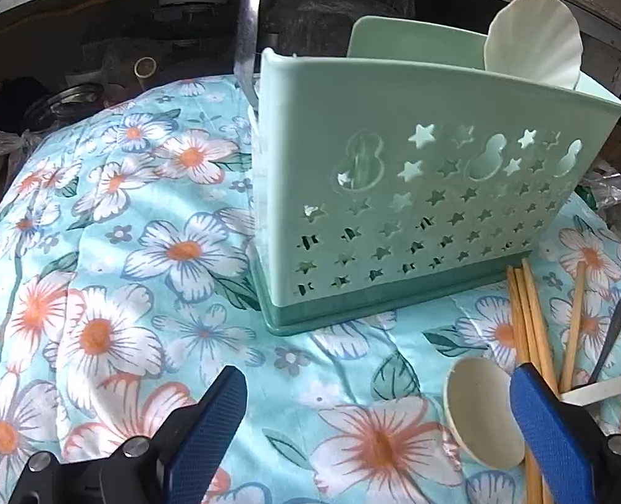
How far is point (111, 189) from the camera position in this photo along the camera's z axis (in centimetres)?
25.0

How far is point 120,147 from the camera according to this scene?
286mm

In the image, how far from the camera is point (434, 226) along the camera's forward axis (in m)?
0.17

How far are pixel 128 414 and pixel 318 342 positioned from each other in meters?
0.10

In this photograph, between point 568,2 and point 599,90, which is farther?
point 568,2

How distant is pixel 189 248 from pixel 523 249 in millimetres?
209

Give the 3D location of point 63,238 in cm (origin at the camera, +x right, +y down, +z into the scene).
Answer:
(-16.6, -1.1, 21.3)

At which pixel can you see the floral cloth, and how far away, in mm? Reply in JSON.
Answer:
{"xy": [131, 311], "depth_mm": 174}

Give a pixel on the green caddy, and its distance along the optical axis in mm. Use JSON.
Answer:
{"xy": [427, 200], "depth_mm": 153}

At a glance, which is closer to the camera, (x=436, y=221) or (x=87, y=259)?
(x=436, y=221)

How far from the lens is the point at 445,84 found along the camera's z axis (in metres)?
0.11

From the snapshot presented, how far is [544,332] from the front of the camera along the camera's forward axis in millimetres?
178

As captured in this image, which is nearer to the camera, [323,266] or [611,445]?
[611,445]

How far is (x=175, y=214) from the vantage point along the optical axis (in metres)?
0.23

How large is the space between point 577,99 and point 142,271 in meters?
0.23

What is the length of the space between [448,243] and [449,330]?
49 mm

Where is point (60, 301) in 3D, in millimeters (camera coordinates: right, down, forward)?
(-140, 24, 175)

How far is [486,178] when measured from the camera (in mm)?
152

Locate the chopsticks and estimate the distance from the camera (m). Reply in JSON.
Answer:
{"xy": [532, 323], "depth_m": 0.186}

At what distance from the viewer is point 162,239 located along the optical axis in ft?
0.71
